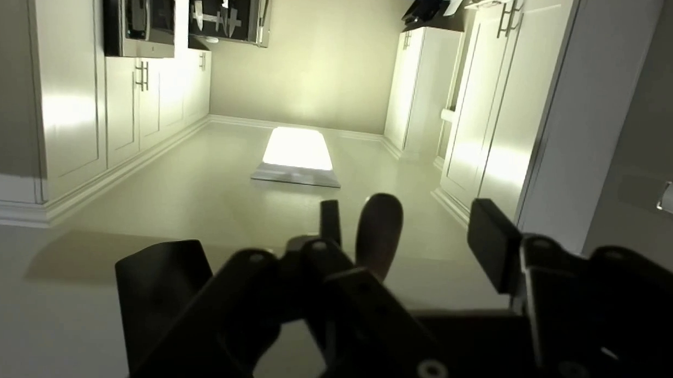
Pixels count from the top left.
how far apart the blurred dark brown knob located at 379,232 and point 206,231
Use m.
Answer: 1.59
Please report the distance between the lens and the blurred dark brown knob located at 379,232. Use m.
Answer: 0.15
Please tell me the depth of point 209,22 as seen from the camera. Use m.
Answer: 3.05
Is point 206,231 more in the foreground than point 252,102?
Answer: yes
Let me know how far beyond point 284,202 point 432,30 sits along the viewing direction. Use m.
Answer: 1.25
Tell me how far it is between point 252,102 and point 432,30. Use m.
Answer: 1.86
Point 485,128 is how far from the camera, in m?
Answer: 2.09
